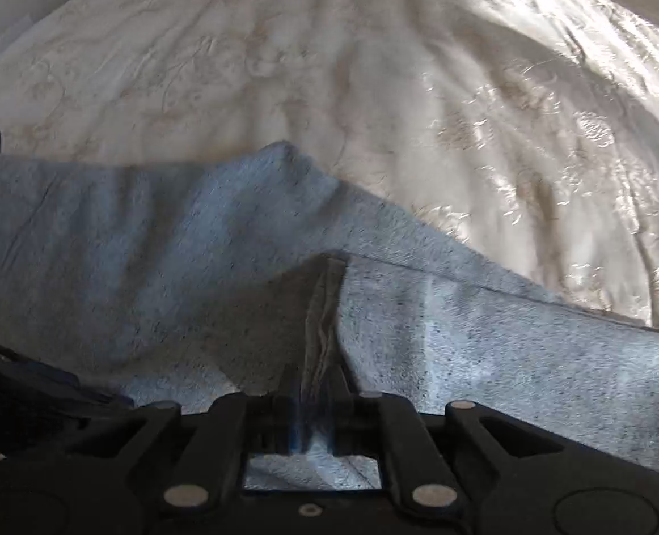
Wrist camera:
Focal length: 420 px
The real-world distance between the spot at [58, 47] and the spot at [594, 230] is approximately 71.9 centimeters.
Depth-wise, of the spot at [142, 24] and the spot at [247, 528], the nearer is the spot at [247, 528].
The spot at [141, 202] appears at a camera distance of 30.2 centimeters.
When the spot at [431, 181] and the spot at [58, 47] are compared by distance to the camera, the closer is the spot at [431, 181].
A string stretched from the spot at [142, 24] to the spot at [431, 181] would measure 49.4 centimeters.
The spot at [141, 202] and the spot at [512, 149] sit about 33.2 centimeters from each other.
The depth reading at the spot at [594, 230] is 31.7 centimeters.
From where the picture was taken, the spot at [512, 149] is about 36.5 centimeters away.
